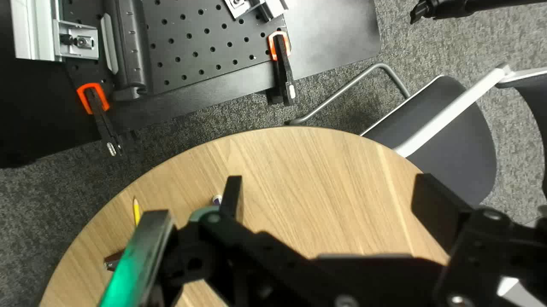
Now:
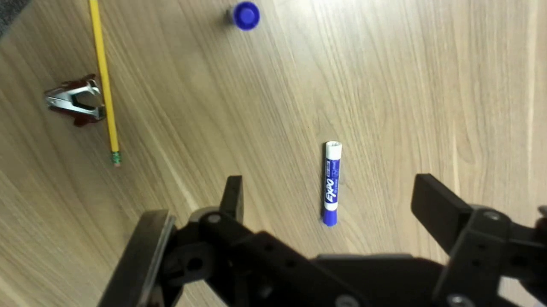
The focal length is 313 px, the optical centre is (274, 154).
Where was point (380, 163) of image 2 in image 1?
hidden
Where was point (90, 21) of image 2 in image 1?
[134, 219]
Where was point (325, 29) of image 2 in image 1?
[271, 201]
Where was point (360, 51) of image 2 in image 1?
[293, 209]
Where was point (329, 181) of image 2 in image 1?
hidden
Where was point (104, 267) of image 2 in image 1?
out of view
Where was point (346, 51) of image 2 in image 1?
[285, 211]
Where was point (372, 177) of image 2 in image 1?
hidden
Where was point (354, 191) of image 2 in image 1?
hidden
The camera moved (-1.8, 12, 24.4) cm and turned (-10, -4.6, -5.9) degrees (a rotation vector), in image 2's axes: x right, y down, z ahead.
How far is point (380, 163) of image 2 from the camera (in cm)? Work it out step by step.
In image 1: hidden, so can't triangulate
Estimated depth ~ 40.5 cm
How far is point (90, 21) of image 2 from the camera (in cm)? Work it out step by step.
In image 1: (134, 219)
Lens distortion: small
Without the rotation = (134, 219) rotated by (10, 4.6, 5.9) degrees = (162, 150)
Parallax in y = 150 - 21 = 129 px
Pixels from centre = 150 - 154 = -4 px
Depth = (focal length * move down - pixels from centre * move ahead) / parallax = (313 * 12 - (-4) * 24.4) / 129 = (3756 - (-97.6)) / 129 = 3853.6 / 129 = 29.9 cm
